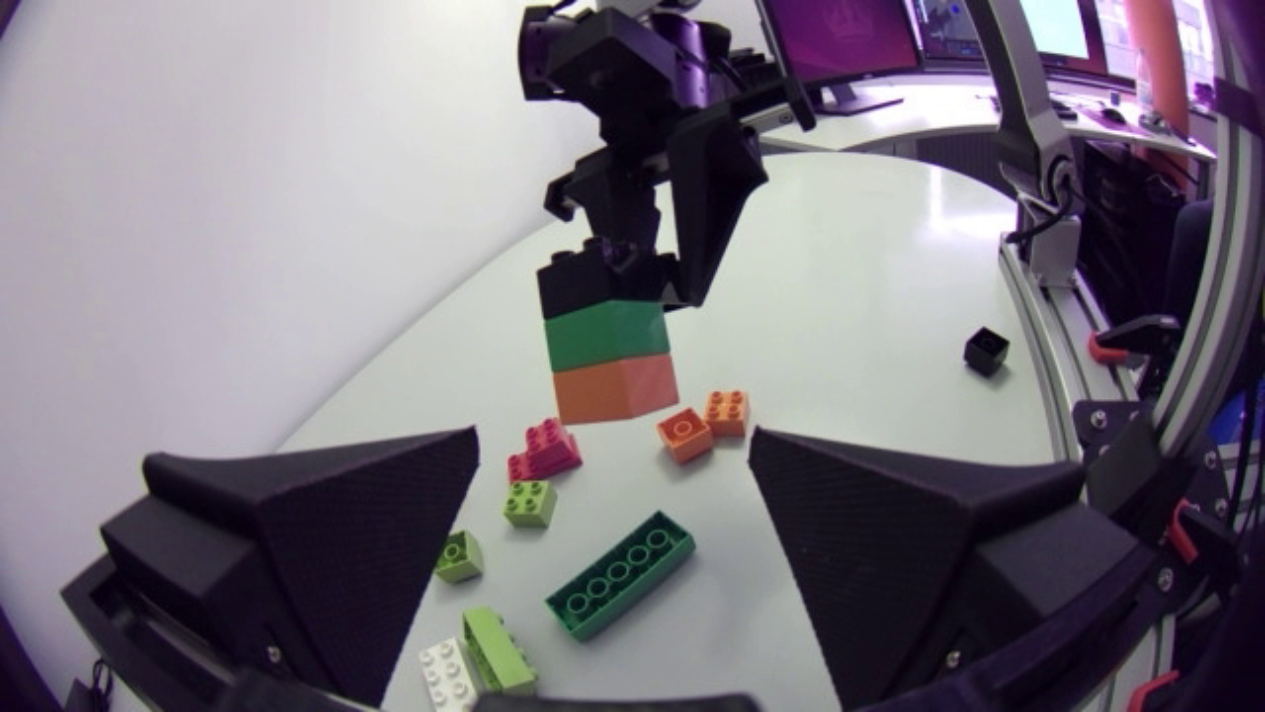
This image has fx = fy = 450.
### The orange block at pixel column 621, row 388 — how wide is it in reality? Tell me briefly.
Somewhere near 19 millimeters.

### What's the as-the-crow-flies distance from the orange block at pixel column 621, row 388 to the green brick at pixel column 534, row 497? Tell me briefly.
approx 210 millimeters

### Check the length of the orange block at pixel column 621, row 388. Tell me briefly.
Probably 44 millimeters.

